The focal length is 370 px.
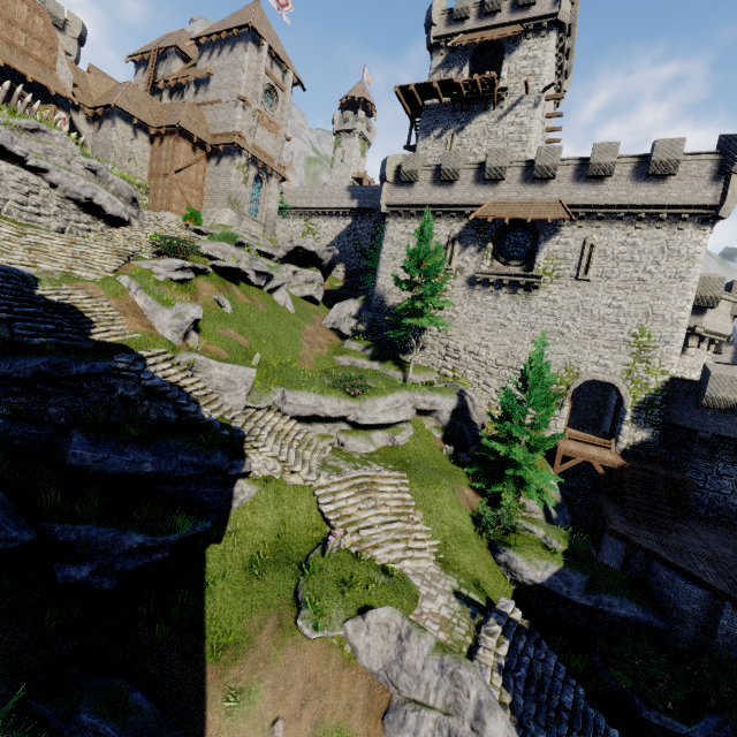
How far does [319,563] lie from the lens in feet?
36.9

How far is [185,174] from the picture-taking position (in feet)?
99.0

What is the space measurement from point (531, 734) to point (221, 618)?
797 centimetres

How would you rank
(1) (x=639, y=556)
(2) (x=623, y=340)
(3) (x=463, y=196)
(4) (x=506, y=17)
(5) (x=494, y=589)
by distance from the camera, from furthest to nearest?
(4) (x=506, y=17) → (3) (x=463, y=196) → (2) (x=623, y=340) → (1) (x=639, y=556) → (5) (x=494, y=589)

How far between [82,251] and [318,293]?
62.2 ft

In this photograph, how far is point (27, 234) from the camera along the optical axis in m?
16.2

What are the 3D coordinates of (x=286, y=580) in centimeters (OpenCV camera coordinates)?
(-238, 614, 1066)

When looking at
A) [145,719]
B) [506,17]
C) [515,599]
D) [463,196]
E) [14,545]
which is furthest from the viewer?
[506,17]

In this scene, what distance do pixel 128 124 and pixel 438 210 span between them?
81.3 feet

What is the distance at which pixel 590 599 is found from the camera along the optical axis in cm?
1321

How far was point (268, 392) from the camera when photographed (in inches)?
645

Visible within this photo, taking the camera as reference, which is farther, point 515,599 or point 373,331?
point 373,331

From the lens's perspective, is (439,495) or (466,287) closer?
(439,495)

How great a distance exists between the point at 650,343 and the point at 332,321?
827 inches

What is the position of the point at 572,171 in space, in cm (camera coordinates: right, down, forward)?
(1248, -1206, 2250)

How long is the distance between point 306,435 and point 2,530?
10171 millimetres

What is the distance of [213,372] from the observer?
49.6ft

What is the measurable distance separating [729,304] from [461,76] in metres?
26.6

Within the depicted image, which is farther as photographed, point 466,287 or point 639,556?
point 466,287

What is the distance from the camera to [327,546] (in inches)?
473

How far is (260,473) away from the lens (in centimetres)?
1312

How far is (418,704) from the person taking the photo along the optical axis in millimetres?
8055

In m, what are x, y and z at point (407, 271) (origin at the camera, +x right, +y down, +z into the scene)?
(2.50, -6.31, 23.89)
